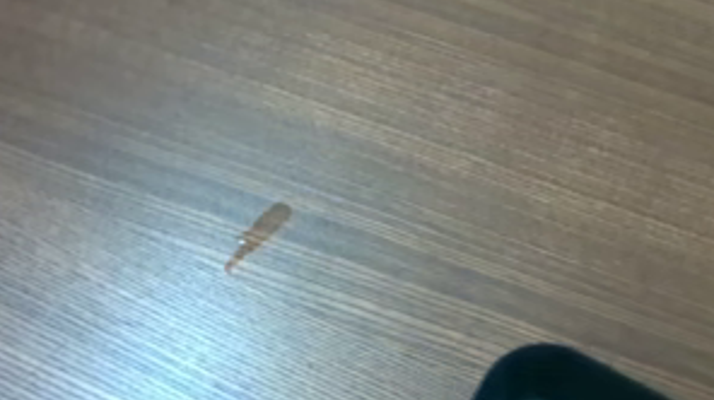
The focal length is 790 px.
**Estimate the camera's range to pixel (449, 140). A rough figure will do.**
Roughly 14 inches.

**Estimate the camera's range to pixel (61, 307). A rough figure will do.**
Roughly 13 inches.

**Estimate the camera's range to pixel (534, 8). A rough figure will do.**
Roughly 16 inches.

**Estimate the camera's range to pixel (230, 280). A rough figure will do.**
Roughly 13 inches.

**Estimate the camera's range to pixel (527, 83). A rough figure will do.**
Roughly 15 inches.

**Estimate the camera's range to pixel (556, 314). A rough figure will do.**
Roughly 13 inches.

